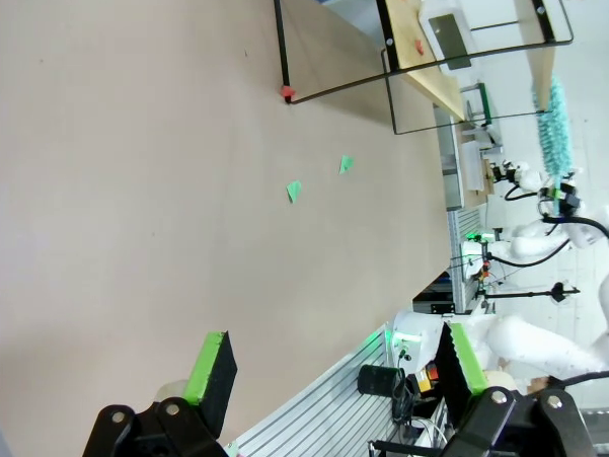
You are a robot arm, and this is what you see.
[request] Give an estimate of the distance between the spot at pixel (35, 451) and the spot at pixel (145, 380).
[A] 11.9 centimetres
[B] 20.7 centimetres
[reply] A
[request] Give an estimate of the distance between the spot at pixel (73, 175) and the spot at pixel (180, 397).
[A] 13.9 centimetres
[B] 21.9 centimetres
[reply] B
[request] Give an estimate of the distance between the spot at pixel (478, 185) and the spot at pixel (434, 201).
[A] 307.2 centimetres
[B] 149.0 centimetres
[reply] B
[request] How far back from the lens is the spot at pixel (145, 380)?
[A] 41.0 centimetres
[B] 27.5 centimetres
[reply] B
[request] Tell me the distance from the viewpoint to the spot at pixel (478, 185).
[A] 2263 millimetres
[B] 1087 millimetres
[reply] A
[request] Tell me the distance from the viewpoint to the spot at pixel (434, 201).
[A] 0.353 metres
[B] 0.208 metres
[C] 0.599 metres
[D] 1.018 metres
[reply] D
